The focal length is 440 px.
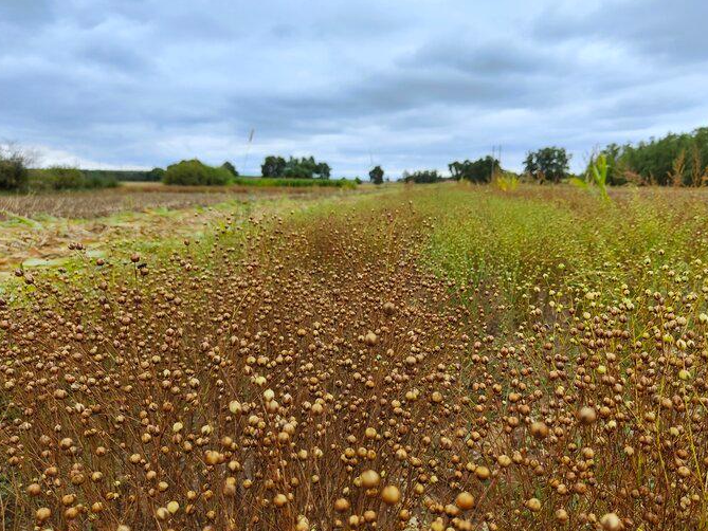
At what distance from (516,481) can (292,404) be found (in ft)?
4.04

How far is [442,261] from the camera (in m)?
4.72

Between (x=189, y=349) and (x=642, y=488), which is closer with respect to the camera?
(x=642, y=488)

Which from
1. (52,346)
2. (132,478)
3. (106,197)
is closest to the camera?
(132,478)

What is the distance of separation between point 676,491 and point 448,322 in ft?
5.22

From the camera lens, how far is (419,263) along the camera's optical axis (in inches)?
186

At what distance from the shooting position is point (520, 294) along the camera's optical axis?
4.20 meters

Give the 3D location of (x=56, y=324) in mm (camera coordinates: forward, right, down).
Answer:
(2464, -1630, 325)

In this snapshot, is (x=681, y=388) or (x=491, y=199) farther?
(x=491, y=199)

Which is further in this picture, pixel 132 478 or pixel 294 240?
pixel 294 240

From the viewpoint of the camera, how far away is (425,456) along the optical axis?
2.13 metres

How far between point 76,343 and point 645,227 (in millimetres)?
5522

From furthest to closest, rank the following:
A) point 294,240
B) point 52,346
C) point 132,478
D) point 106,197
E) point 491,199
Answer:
point 106,197
point 491,199
point 294,240
point 52,346
point 132,478

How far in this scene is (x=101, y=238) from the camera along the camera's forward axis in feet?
22.2

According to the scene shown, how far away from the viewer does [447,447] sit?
1.56 meters

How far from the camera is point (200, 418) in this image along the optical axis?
2.35m

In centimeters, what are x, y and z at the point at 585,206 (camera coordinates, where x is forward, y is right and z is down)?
(829, 446, -113)

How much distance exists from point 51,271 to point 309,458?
4.04m

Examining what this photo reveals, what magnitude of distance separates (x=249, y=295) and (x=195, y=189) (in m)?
29.2

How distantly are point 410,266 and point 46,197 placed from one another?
57.9ft

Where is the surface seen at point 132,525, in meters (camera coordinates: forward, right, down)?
(1.66, -0.83, 0.98)

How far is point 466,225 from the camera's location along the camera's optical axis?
560 centimetres

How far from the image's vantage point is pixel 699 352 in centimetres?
178
